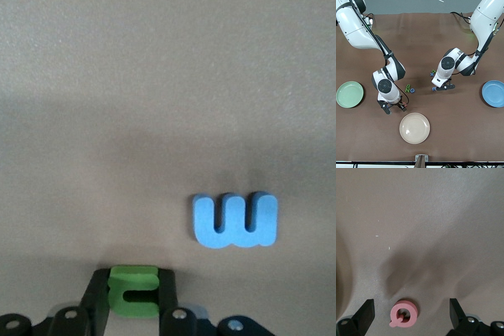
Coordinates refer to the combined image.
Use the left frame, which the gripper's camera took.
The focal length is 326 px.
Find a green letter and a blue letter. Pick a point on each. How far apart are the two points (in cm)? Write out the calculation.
Green letter: at (133, 289), depth: about 15.0 cm
Blue letter: at (235, 219), depth: about 14.3 cm
Offset in the image plane: about 5.6 cm
Depth offset = 15.0 - 14.3 = 0.7 cm
Distance = sqrt(offset in the image plane^2 + depth offset^2) = sqrt(5.6^2 + 0.7^2) = 5.6 cm
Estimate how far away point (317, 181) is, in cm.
14.5
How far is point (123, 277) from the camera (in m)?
0.15
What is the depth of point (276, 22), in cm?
13.1
